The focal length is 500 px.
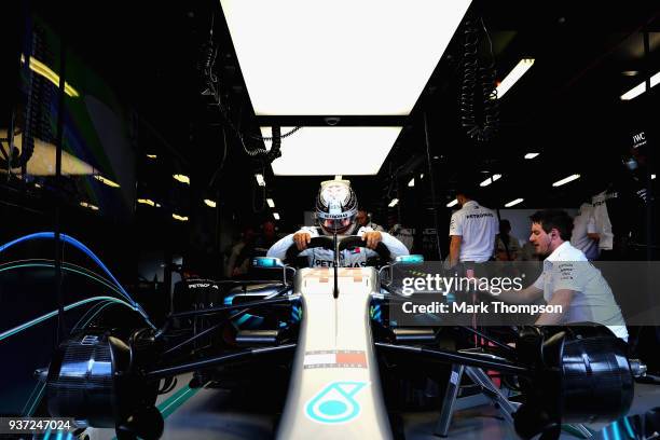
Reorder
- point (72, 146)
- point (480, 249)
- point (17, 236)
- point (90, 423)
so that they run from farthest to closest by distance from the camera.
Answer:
point (480, 249)
point (72, 146)
point (17, 236)
point (90, 423)

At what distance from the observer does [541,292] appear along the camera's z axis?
337cm

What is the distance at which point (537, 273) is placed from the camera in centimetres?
425

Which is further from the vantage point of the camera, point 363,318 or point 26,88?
point 26,88

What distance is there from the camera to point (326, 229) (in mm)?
3289

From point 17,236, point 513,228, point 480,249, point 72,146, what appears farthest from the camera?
point 513,228

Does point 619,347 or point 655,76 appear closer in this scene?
point 619,347

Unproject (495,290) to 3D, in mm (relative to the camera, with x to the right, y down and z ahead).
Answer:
(1403, 599, 4262)

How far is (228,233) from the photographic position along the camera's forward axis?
786 centimetres

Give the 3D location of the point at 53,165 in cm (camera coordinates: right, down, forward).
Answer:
(-135, -26, 245)

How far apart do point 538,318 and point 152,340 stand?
2.50m

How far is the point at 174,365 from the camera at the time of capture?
1.68 meters

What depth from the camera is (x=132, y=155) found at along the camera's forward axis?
12.2ft

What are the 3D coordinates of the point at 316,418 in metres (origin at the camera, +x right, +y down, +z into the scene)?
(-0.04, 0.53, 1.33)

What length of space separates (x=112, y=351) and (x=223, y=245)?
6257 mm

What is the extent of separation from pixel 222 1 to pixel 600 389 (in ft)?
8.84

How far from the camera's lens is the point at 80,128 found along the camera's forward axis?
2809 mm

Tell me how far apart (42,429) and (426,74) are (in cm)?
328

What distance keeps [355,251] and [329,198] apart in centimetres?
59

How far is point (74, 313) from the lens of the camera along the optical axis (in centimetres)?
269

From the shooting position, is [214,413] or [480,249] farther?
[480,249]

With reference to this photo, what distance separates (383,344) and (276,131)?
355 cm

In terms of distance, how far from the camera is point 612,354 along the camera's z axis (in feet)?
4.79
